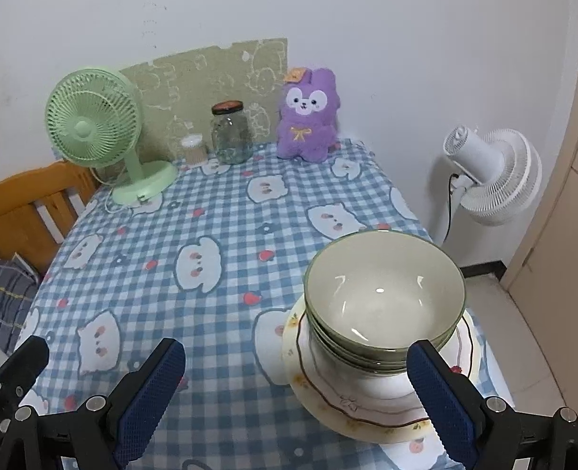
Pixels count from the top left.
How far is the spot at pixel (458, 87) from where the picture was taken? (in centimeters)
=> approx. 65.3 centimeters
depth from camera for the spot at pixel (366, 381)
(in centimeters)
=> approx. 23.8 centimeters
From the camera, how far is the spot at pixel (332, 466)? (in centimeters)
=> approx. 20.3 centimeters
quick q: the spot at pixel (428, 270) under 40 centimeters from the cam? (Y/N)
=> Y
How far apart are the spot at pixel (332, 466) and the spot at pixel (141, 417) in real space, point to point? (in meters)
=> approx. 0.224 meters
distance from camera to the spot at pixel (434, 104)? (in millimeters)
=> approx. 690 millimeters
